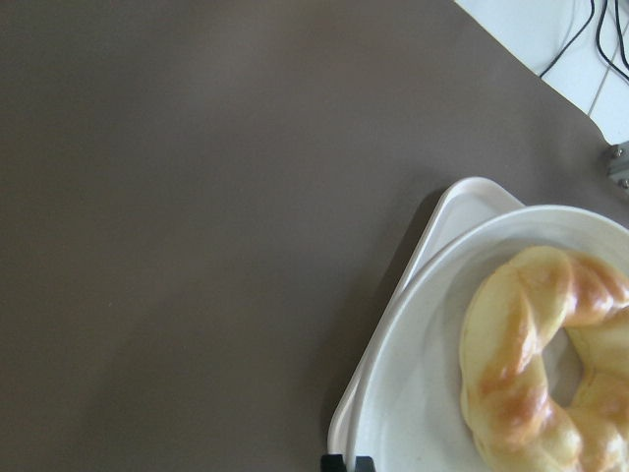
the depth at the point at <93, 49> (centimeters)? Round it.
About 26 cm.

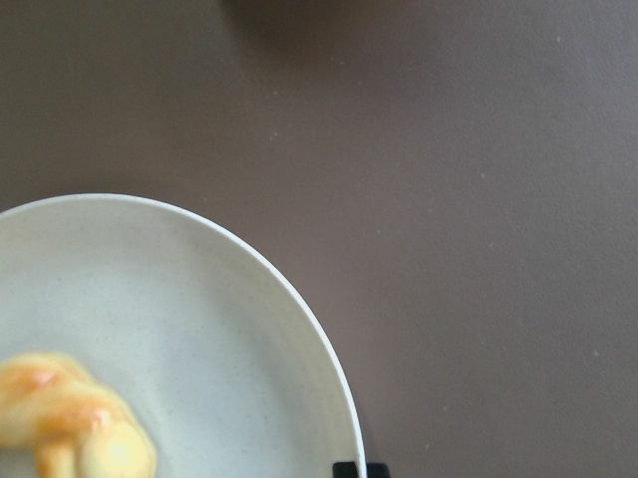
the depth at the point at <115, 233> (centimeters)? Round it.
About 17 cm.

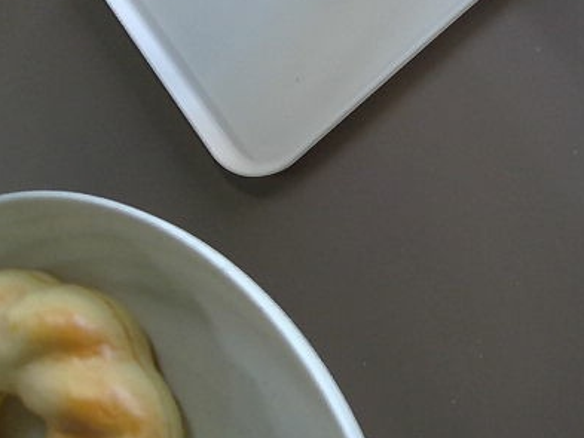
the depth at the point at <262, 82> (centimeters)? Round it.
About 39 cm.

